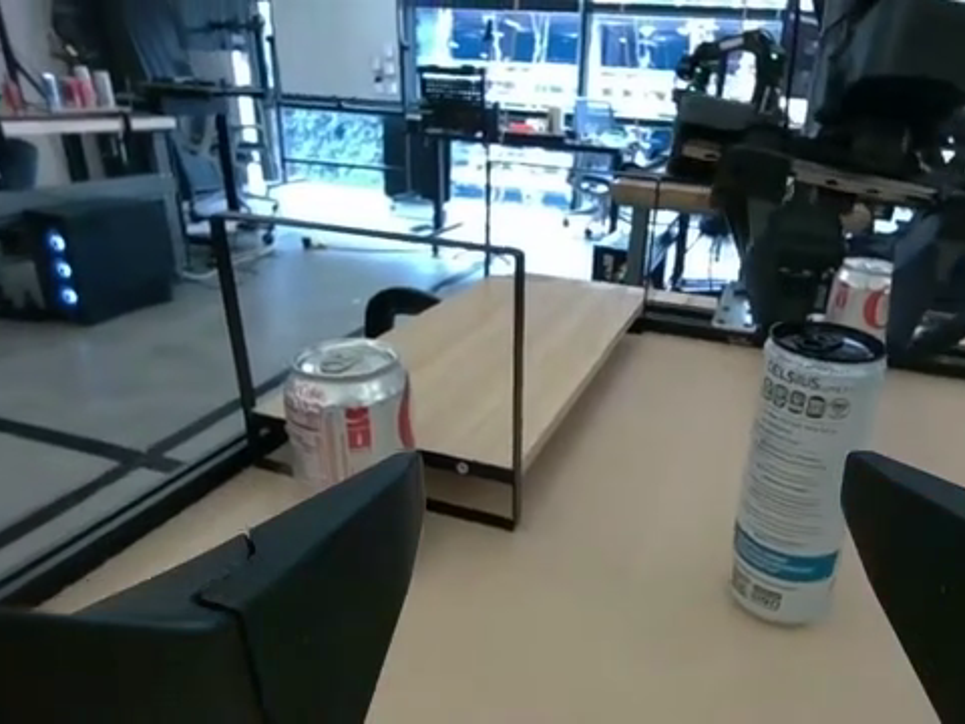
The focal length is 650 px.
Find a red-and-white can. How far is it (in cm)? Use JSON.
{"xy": [348, 405], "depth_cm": 35.1}
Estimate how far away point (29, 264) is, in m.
2.834
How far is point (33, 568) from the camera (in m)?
0.378
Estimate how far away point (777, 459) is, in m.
0.341
